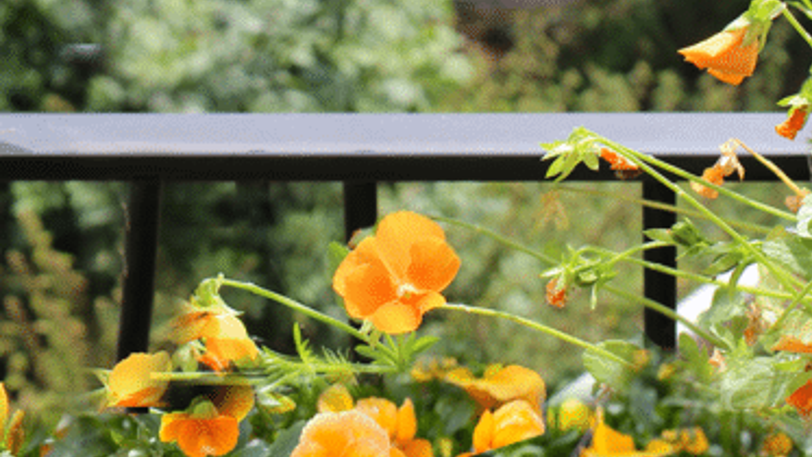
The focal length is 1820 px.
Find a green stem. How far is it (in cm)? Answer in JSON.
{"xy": [534, 327], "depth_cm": 54.9}
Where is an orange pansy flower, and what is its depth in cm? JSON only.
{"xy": [397, 273], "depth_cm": 53.9}
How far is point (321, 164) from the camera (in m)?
0.689
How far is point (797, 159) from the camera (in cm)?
68.2
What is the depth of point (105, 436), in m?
0.595
